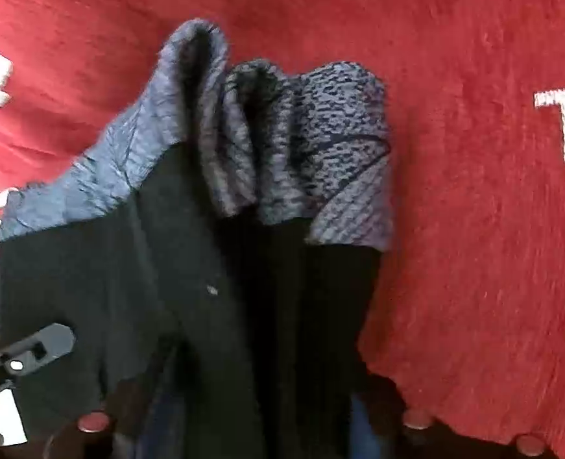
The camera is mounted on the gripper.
Q: What depth would a depth sensor at the camera report for the pants at (237, 321)?
A: 0.106 metres
Q: Can you tell how far the spot at (286, 94) is from the camera?
A: 0.124 metres
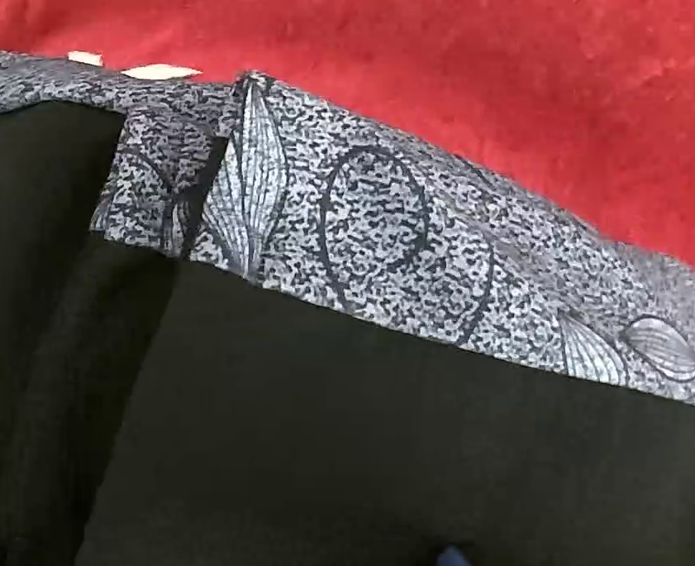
Q: What depth would a depth sensor at the camera report for the blue-grey patterned waistband at (396, 236)?
A: 0.175 metres
Q: Can you tell how far the spot at (268, 558) is from the camera?
A: 0.115 metres
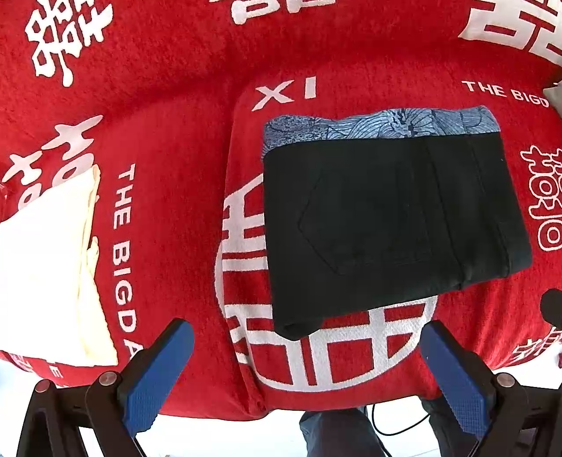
Q: What depth would a depth sensor at the camera report for the black pants at (391, 223)?
A: 0.213 metres
Q: Can you tell how far the spot at (449, 230) is from the camera?
A: 0.204 metres
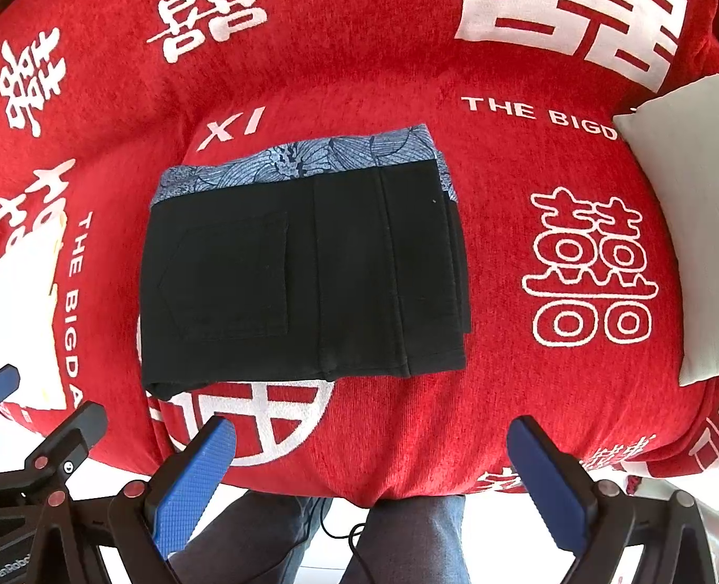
Q: What depth would a depth sensor at the camera report for the spot at (202, 342)?
A: 0.217 metres
Q: Can you tell how far the black folded pants at (300, 278) is from the camera?
A: 0.219 metres
